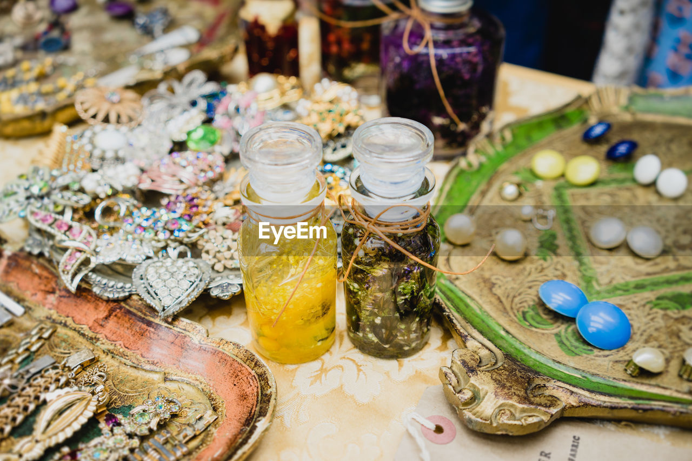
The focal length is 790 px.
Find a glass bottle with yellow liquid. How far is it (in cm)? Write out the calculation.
Position in the image: (286, 244)
Endpoints: (280, 122), (294, 362)
Apparent size = √((294 − 280)² + (362 − 122)²) = 240 px
Physical size ≈ 9.5 cm
Distance = focal length × physical size / apparent size = 790 × 9.5 / 240 = 31.3 cm
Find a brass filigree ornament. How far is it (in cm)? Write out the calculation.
Position in the image: (108, 106)
Endpoints: (74, 101), (141, 110)
Apparent size = √((141 − 74)² + (110 − 101)²) = 68 px
Physical size ≈ 3.7 cm
Distance = focal length × physical size / apparent size = 790 × 3.7 / 68 = 43.0 cm
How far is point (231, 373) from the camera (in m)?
0.320
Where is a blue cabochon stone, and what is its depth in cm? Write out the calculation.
Position in the image: (604, 325)
Endpoints: (579, 312), (629, 338)
Apparent size = √((629 − 579)² + (338 − 312)²) = 56 px
Physical size ≈ 2.4 cm
Distance = focal length × physical size / apparent size = 790 × 2.4 / 56 = 33.9 cm
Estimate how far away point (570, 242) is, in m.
0.390
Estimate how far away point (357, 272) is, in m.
0.314
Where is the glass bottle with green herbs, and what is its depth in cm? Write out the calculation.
Position in the image: (376, 260)
Endpoints: (389, 355), (393, 117)
Apparent size = √((393 − 389)² + (355 − 117)²) = 238 px
Physical size ≈ 9.3 cm
Distance = focal length × physical size / apparent size = 790 × 9.3 / 238 = 30.9 cm
